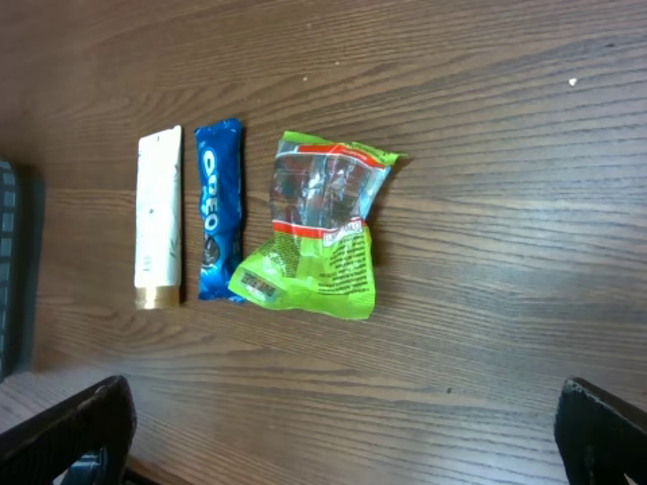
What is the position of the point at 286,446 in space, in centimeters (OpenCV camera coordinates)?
(-3.8, 21.1, 45.3)

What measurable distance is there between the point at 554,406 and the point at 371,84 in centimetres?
31.1

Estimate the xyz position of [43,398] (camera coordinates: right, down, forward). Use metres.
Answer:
(-0.432, 0.241, 0.691)

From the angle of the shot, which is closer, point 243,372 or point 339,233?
point 339,233

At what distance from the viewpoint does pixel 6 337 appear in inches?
25.91

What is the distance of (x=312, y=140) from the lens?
1.361 ft

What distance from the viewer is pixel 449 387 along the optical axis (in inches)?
14.37

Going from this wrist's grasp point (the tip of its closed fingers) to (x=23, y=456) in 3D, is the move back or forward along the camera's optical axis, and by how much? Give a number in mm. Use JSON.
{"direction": "back", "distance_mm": 29}

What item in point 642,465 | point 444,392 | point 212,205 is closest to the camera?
point 642,465

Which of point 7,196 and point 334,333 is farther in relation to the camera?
point 7,196

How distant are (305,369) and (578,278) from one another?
10.34 inches

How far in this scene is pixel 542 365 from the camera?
1.074ft

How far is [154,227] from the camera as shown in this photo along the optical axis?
1.663ft

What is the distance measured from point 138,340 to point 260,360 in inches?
7.95

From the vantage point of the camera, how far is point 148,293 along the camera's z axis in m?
0.497

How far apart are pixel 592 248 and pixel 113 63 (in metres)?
0.614

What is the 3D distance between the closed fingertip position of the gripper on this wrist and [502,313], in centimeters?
28.5

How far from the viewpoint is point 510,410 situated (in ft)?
1.116

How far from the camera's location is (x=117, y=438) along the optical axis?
0.091 m

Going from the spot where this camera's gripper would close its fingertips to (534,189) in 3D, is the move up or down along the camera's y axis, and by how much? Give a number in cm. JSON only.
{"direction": "up", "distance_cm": 7.6}

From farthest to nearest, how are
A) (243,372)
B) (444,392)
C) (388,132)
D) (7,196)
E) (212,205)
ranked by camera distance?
(7,196)
(243,372)
(212,205)
(388,132)
(444,392)

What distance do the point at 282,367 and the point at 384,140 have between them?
0.819 feet

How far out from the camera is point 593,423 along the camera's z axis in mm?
79

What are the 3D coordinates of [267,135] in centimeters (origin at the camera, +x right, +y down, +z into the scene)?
(-5.8, -11.3, 46.3)

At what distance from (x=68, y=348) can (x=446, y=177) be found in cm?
59.9

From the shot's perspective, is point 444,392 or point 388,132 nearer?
point 444,392

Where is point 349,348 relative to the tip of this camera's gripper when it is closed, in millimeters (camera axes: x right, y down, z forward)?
(21, 66, 320)
